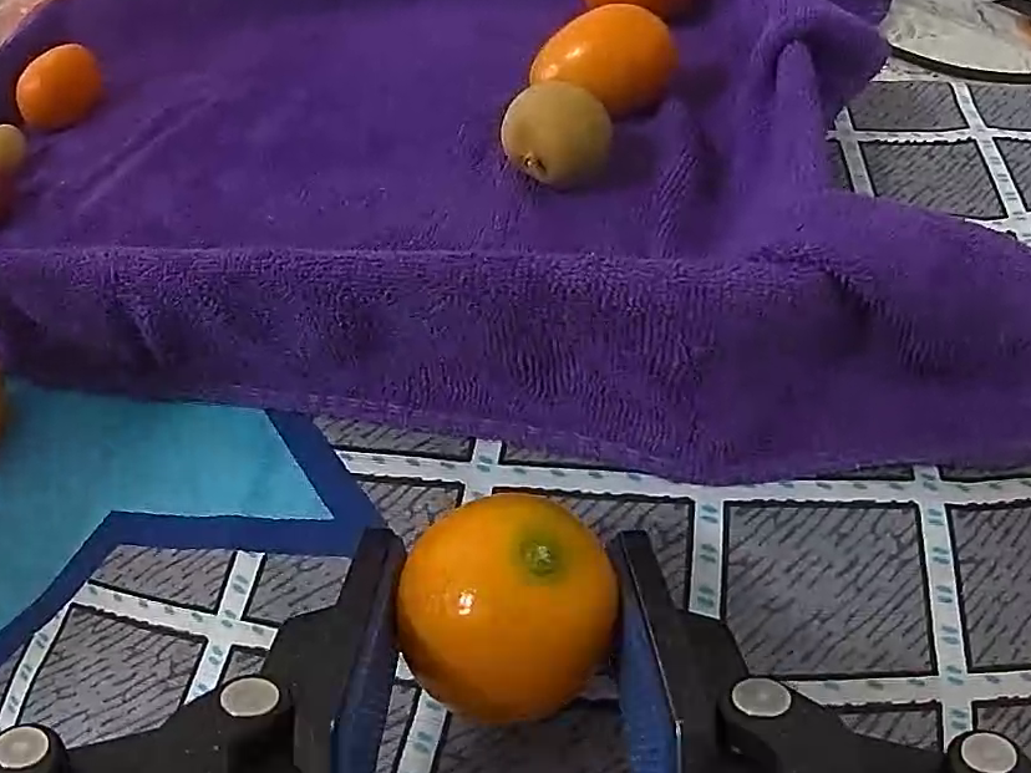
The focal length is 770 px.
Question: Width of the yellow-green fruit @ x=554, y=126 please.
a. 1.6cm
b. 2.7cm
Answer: b. 2.7cm

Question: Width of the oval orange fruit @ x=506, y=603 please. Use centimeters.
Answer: 3.0cm

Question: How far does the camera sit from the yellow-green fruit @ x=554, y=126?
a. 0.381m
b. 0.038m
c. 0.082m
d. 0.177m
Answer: d. 0.177m

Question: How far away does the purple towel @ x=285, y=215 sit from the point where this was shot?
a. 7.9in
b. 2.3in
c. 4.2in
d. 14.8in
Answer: a. 7.9in

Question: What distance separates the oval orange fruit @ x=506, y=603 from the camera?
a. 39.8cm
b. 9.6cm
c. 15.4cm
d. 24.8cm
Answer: b. 9.6cm

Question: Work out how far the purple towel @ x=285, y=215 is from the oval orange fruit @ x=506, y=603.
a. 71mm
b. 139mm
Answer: b. 139mm

